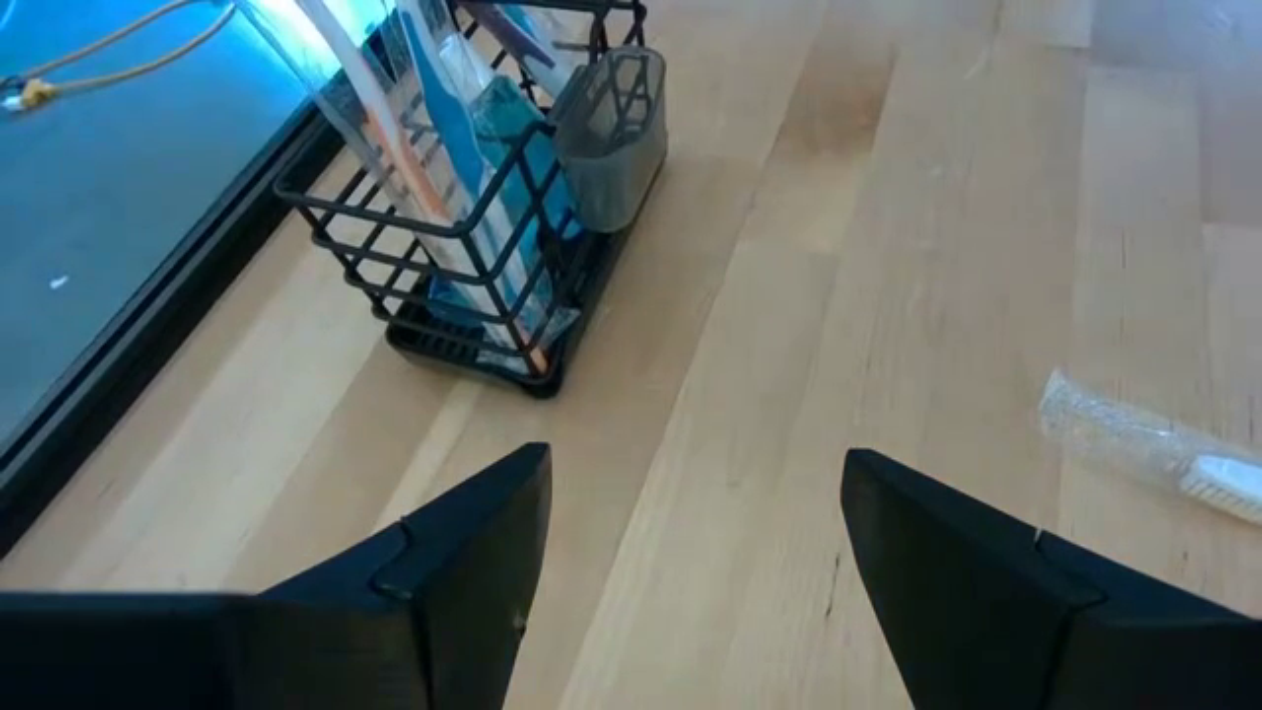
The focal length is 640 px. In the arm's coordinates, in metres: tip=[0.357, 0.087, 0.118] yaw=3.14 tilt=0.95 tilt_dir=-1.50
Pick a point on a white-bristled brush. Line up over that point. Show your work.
White-bristled brush: pixel (1219, 482)
Spot straight below the gripper: (709, 626)
Error right in the image: about 0.169 m
Error up in the image: about 0.036 m
Image right, in the arm's axes = (cos(yaw), sin(yaw)) = (cos(3.14), sin(3.14)) = (-1.000, 0.002)
Image up, in the arm's axes = (-sin(yaw), cos(yaw)) = (-0.002, -1.000)
Move = error right * image right + error up * image up = 0.169 * (-1.000, 0.002) + 0.036 * (-0.002, -1.000) = (-0.169, -0.036) m
Target = tip + move = (0.357, 0.087) + (-0.169, -0.036) = (0.188, 0.051) m
Distance to move = sqrt((-0.169)^2 + (-0.036)^2) = 0.173 m
Lined up to begin with (within 0.02 m)? 0.173 >= 0.02, so no
